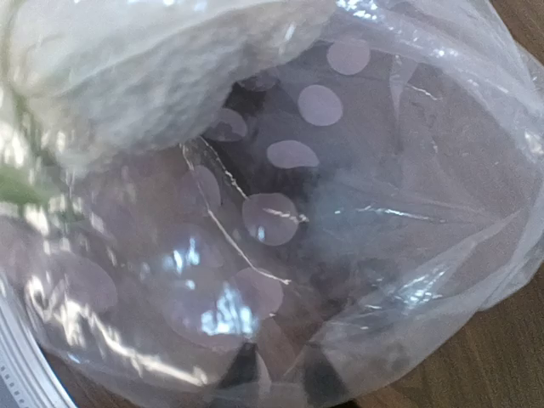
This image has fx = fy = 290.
distance from camera to the spot at x=277, y=216? -> The camera's distance to the spot at x=277, y=216 comes out to 16.7 centimeters.
how far away is the spot at x=514, y=229 from the camera in this shot -> The z-distance from the camera to the spot at x=514, y=229 is 15.1 centimeters.
depth from camera for the spot at x=478, y=198 -> The camera sees the spot at x=478, y=198 at a depth of 15.6 centimeters.
What is the distance between the camera and the spot at x=500, y=71? -> The estimated depth of the spot at x=500, y=71 from the camera is 15.7 centimeters.
